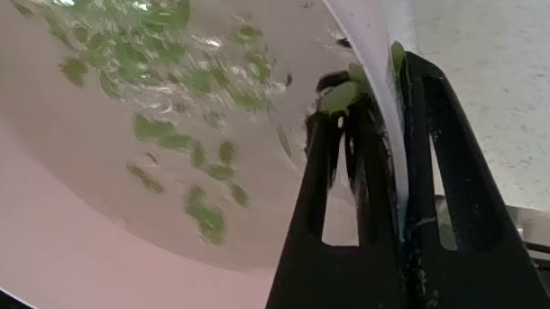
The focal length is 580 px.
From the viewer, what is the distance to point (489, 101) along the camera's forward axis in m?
0.391

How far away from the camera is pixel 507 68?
1.215ft

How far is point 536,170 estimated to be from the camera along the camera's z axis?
1.324 ft

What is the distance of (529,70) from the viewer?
36.3 cm

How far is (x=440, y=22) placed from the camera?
1.233 feet

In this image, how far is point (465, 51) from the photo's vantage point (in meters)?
0.378

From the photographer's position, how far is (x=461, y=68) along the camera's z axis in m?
0.389
